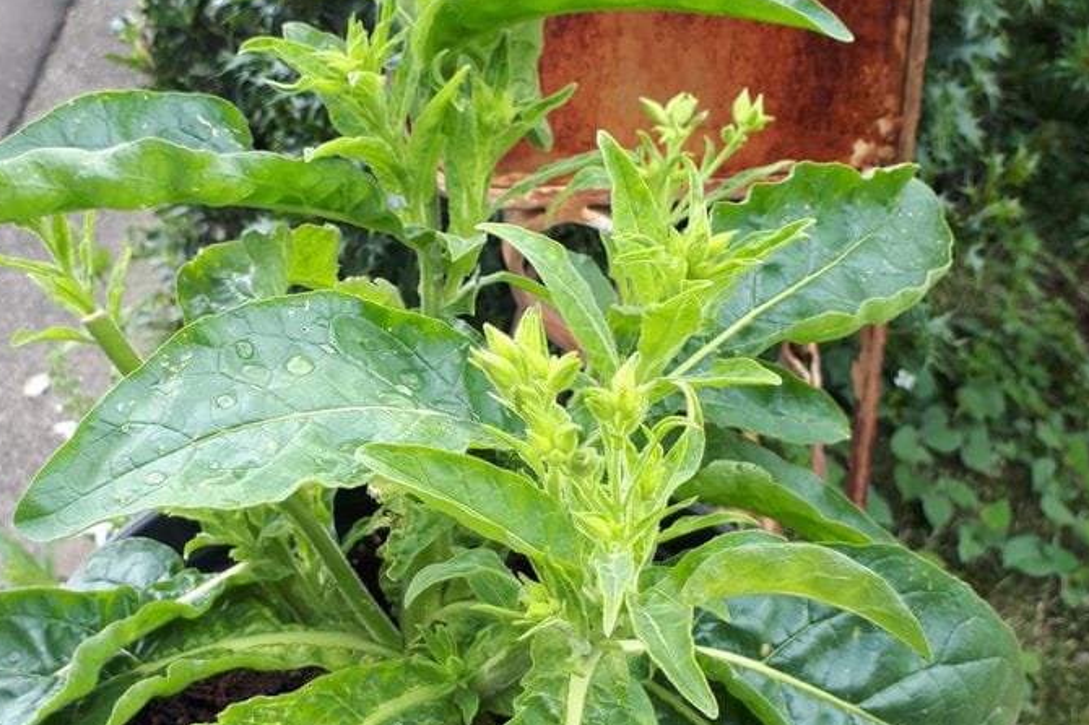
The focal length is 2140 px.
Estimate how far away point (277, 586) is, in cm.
69.5
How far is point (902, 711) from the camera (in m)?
0.642
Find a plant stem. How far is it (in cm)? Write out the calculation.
Position in the image: (340, 571)
Endpoints: (290, 496), (392, 649)
Size in pixels = sqrt((392 - 290)^2 + (649 - 496)^2) = 184 px
True size: about 5.8 cm
Distance from the camera = focal length * true size / size in pixels = 2140 * 5.8 / 184 = 67.5 cm
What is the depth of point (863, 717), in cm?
64.0
